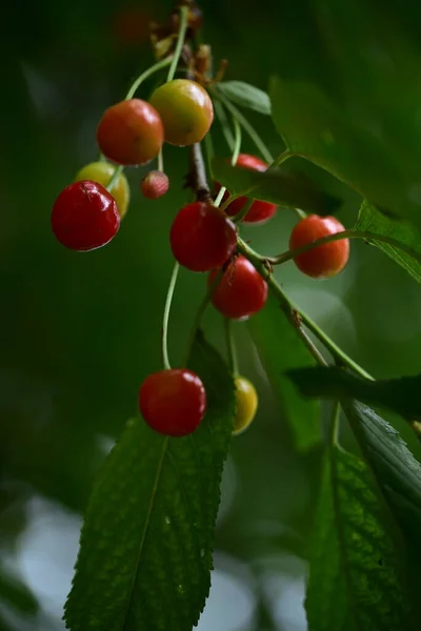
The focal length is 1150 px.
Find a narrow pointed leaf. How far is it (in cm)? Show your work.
Position in the image: (155, 520)
Edges: (113, 629), (218, 355)
Apparent size = sqrt((218 - 113)^2 + (629 - 355)^2) = 293 px
Real size ≈ 8.3 cm
Distance = focal length * real size / apparent size = 1150 * 8.3 / 293 = 32.6 cm
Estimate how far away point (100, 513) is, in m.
0.331
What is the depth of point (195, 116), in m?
0.308
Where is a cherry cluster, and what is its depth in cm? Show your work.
Position in the image: (187, 233)
Edges: (134, 98), (247, 423)
Apparent size = sqrt((247 - 134)^2 + (423 - 98)^2) = 344 px
Real size ≈ 9.2 cm
Distance = focal length * real size / apparent size = 1150 * 9.2 / 344 = 30.8 cm
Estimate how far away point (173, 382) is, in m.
0.308
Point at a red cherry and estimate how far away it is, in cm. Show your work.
Position in the image: (84, 216)
Edges: (76, 249), (94, 182)
Apparent size = sqrt((94 - 76)^2 + (249 - 182)^2) = 69 px
Real size ≈ 1.8 cm
Distance = focal length * real size / apparent size = 1150 * 1.8 / 69 = 30.0 cm
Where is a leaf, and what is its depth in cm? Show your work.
Position in the image: (354, 556)
Edges: (339, 449), (362, 630)
Apparent size = sqrt((362 - 339)^2 + (630 - 449)^2) = 182 px
Real size ≈ 5.3 cm
Distance = focal length * real size / apparent size = 1150 * 5.3 / 182 = 33.5 cm
